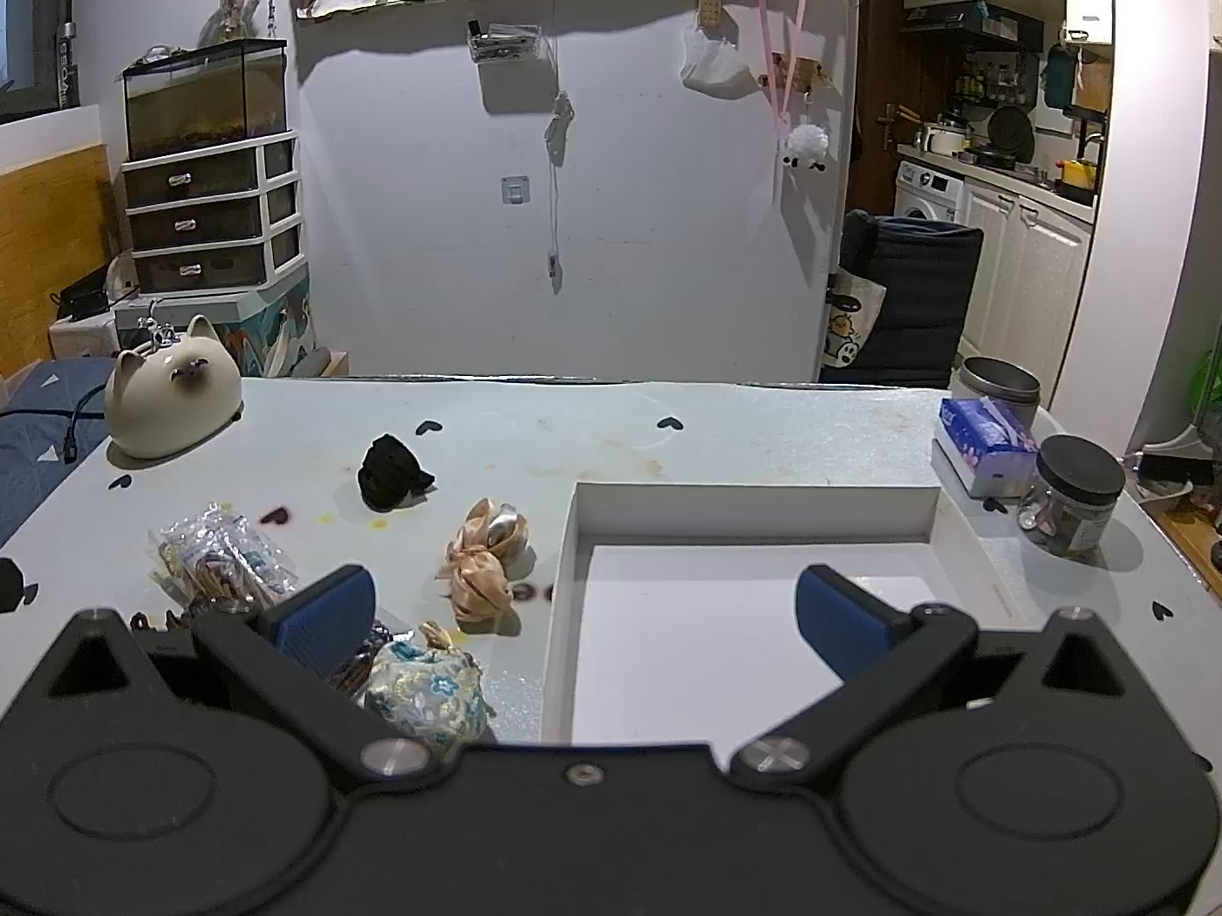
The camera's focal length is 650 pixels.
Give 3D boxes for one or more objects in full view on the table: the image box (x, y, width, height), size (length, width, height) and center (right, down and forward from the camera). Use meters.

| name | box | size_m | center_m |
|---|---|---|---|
| peach satin scrunchie | [440, 498, 88, 127] | [0.089, 0.056, 0.039] | [-0.095, 0.080, 0.469] |

